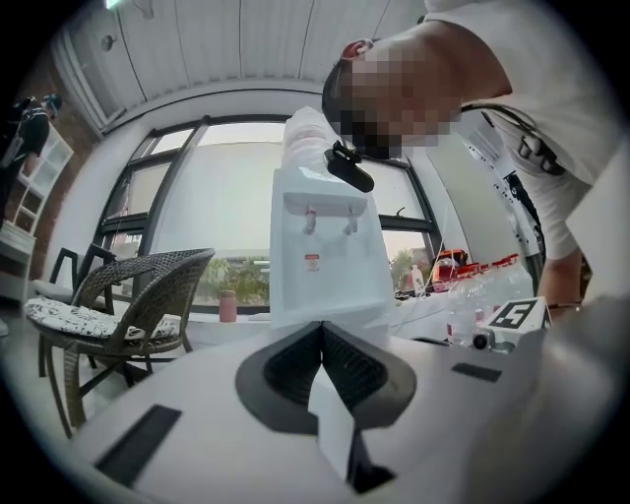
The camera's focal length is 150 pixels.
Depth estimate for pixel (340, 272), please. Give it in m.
0.357 metres.
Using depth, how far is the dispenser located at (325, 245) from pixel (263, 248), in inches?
28.8 inches.
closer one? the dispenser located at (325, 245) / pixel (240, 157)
The dispenser located at (325, 245).
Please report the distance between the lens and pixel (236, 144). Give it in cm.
123.4 centimetres.
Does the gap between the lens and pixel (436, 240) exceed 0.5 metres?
Yes.
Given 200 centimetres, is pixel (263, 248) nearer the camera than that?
Yes.
